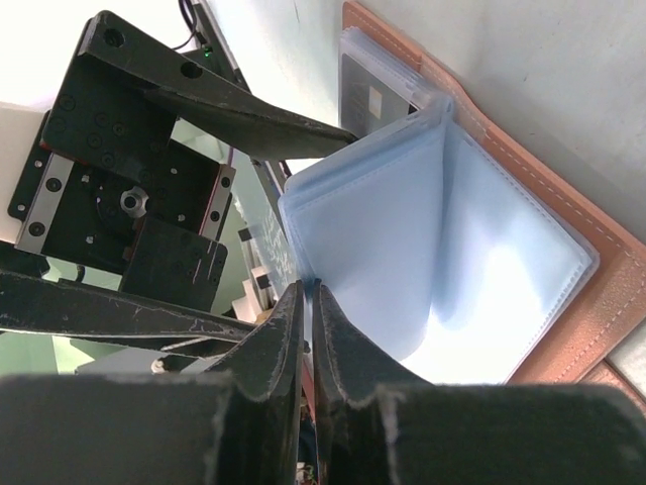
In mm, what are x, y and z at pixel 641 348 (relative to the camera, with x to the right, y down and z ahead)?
(78, 26, 107)

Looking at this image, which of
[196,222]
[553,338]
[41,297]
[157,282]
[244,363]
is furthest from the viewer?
[196,222]

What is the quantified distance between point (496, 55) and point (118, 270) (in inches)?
7.06

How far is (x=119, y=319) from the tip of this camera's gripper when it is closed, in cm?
7.9

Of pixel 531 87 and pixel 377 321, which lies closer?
pixel 531 87

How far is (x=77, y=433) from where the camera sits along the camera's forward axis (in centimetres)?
3.0

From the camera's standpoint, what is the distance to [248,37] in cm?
38.0

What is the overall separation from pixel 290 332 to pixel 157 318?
0.306ft

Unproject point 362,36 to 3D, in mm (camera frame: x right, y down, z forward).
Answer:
(16, -82, 173)

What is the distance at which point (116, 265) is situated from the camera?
0.668 feet

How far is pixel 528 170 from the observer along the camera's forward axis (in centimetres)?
11.4

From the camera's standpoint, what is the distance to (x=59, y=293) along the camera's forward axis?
0.17 metres

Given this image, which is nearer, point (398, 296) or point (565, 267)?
point (565, 267)

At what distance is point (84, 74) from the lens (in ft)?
0.59

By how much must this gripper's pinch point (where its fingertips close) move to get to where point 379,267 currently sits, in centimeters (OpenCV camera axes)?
(2.4, -0.8, 0.1)

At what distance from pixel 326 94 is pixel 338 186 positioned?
0.465ft

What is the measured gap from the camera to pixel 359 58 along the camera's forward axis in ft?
0.55

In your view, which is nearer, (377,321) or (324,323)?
(324,323)

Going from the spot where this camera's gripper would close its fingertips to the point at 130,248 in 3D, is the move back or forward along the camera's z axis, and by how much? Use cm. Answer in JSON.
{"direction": "forward", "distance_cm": 5.5}

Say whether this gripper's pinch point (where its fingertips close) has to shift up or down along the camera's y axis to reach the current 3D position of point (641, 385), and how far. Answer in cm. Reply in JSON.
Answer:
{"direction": "down", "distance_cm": 1.9}

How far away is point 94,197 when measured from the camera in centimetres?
19.7

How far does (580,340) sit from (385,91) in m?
0.10

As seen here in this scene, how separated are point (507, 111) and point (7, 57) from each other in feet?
2.87

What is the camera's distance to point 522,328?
0.426ft

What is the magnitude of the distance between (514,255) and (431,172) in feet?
0.12

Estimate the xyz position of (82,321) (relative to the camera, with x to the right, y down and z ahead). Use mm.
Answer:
(-93, 31, 166)

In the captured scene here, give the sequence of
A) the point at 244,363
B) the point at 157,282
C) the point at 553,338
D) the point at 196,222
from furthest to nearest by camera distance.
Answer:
1. the point at 196,222
2. the point at 157,282
3. the point at 553,338
4. the point at 244,363
